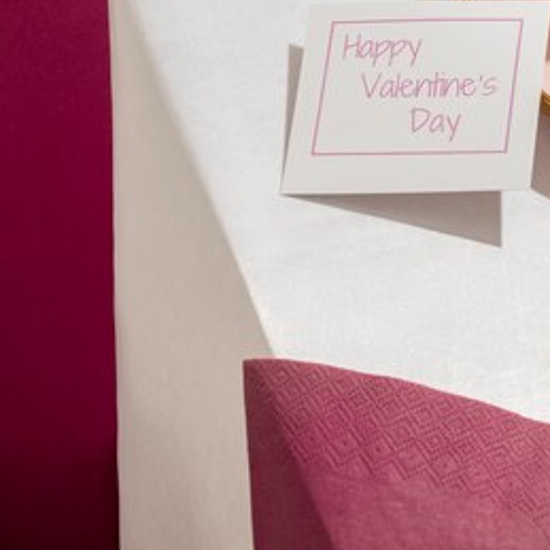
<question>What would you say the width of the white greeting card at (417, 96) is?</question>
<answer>I'd estimate 8.1 centimeters.</answer>
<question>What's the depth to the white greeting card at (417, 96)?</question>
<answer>It's roughly 84.0 centimeters from the lens.</answer>
